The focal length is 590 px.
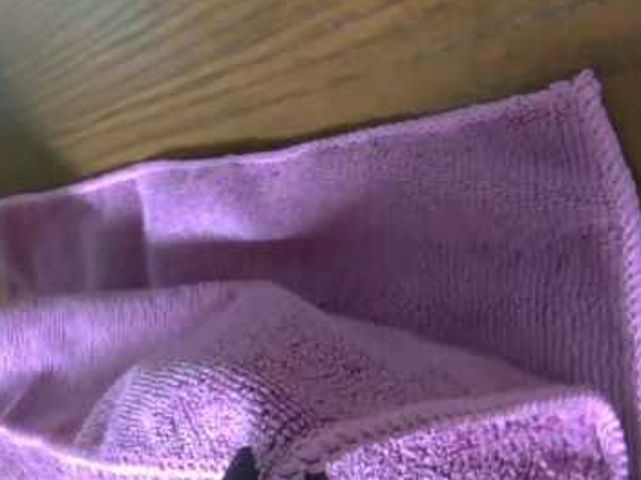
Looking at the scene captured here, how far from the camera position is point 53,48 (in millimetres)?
254

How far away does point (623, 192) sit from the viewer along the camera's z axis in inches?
5.19

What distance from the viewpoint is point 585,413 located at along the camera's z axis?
0.440ft

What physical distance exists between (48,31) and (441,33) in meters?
0.186

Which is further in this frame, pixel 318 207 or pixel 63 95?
pixel 63 95

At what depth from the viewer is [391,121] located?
164mm

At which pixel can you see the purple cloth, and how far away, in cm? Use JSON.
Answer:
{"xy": [420, 276], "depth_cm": 16.0}

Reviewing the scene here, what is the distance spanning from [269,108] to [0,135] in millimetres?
180

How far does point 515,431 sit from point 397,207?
6.3 cm

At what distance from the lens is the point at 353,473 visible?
0.151 m

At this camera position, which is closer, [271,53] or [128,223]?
[271,53]

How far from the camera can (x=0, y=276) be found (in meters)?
0.294

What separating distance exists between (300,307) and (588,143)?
0.078 m

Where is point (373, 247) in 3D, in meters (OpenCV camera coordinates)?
(0.014, 0.002, 0.168)

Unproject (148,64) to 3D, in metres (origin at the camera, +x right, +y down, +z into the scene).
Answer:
(-0.064, -0.065, 0.219)

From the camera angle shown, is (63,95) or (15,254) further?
(15,254)

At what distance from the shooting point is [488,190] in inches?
5.84

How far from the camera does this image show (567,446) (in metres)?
0.136
